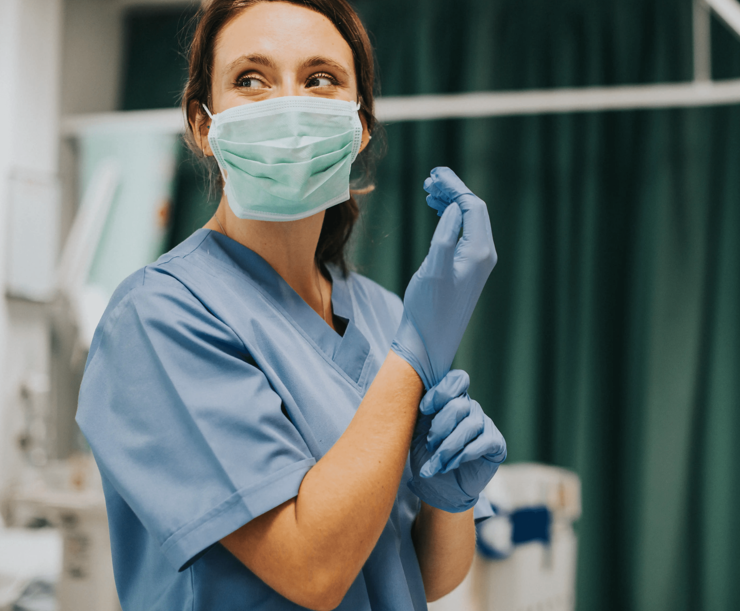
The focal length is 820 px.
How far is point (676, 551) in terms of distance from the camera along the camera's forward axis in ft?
9.52

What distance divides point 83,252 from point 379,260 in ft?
3.89

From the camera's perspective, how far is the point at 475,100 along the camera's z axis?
2.58m

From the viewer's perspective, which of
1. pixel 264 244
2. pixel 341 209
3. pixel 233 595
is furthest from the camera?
pixel 341 209

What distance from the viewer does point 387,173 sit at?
3.34 meters

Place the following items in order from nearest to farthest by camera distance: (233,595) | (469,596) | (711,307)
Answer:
1. (233,595)
2. (469,596)
3. (711,307)

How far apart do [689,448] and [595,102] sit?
4.22 ft

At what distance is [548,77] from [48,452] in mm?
2497

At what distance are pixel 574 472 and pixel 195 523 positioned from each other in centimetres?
255

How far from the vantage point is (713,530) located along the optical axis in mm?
2854

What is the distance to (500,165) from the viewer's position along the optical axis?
3.17 m

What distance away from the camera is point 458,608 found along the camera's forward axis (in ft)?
6.59

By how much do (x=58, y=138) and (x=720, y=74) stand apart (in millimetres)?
2654

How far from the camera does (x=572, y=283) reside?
10.1ft

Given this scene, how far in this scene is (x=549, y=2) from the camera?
3.19 m

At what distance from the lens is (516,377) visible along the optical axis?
3089 mm

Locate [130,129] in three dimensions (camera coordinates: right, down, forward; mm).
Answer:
(-908, -670, 3155)

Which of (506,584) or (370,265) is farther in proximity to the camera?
(370,265)

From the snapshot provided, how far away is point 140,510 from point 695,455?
8.71ft

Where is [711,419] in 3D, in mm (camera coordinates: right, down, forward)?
(1212, 405, 2889)

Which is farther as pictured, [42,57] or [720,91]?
[42,57]

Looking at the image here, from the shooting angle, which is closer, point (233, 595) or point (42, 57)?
point (233, 595)

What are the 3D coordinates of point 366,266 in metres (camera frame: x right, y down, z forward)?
(-0.02, -0.15, 3.21)
